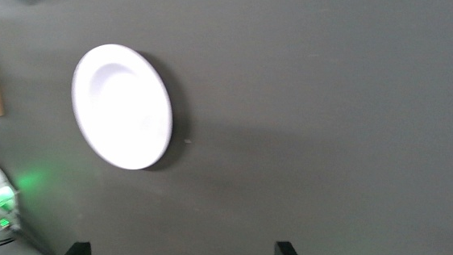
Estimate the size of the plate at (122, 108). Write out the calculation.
True size ≈ 21.6 cm
Opposite edges: (101, 46), (142, 168)
Size in the image = sqrt((142 - 101)^2 + (168 - 46)^2) = 129 px
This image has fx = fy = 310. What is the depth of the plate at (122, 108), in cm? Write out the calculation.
Depth = focal length * true size / size in the image = 310 * 21.6 / 129 = 51.9 cm
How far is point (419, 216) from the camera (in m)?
0.385
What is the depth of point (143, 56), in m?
0.519
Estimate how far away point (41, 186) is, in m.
0.807
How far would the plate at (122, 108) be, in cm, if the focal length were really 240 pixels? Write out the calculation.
Depth = focal length * true size / size in the image = 240 * 21.6 / 129 = 40.2 cm
